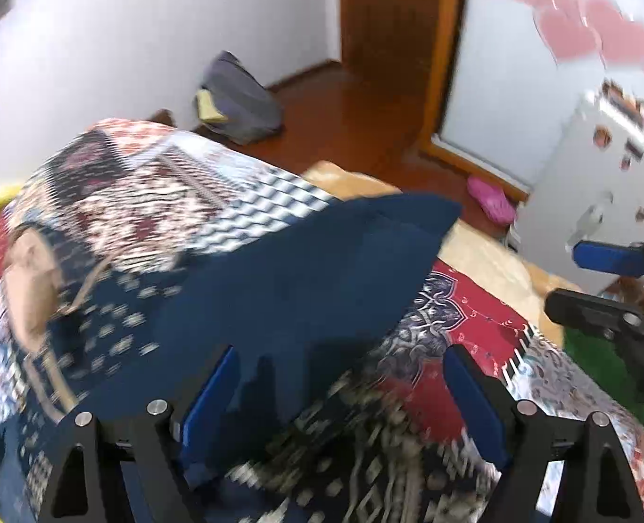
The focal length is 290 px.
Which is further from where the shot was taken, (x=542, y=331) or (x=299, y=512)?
(x=542, y=331)

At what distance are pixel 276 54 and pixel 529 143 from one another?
135.4 centimetres

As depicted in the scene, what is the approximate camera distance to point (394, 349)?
18.9cm

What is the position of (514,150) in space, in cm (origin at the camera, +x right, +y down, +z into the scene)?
(68.0, -40.7, 81.2)

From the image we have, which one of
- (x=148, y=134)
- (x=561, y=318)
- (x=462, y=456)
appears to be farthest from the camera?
(x=148, y=134)

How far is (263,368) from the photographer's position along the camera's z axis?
175 millimetres

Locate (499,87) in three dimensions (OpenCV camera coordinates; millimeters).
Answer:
(572, -586, 697)

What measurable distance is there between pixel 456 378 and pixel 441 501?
0.354ft

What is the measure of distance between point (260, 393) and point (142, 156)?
17.42 inches

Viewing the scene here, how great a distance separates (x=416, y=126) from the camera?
1.30 m

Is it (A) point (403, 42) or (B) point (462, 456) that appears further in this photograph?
(A) point (403, 42)

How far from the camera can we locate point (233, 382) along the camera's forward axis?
0.10 m

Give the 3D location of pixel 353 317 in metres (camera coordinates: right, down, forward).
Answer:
(0.021, 0.038, 0.193)

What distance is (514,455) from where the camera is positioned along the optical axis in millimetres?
47

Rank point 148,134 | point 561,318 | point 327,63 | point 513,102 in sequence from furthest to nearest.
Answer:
point 327,63
point 513,102
point 148,134
point 561,318

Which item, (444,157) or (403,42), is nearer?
(444,157)

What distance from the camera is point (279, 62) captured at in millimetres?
1366

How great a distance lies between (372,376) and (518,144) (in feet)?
3.33

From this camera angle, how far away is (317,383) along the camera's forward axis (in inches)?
6.78

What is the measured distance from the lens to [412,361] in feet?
0.60

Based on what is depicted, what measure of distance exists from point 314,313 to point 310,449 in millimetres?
92

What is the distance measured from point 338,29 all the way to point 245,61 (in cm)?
74.0

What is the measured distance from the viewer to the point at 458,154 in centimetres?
98.2
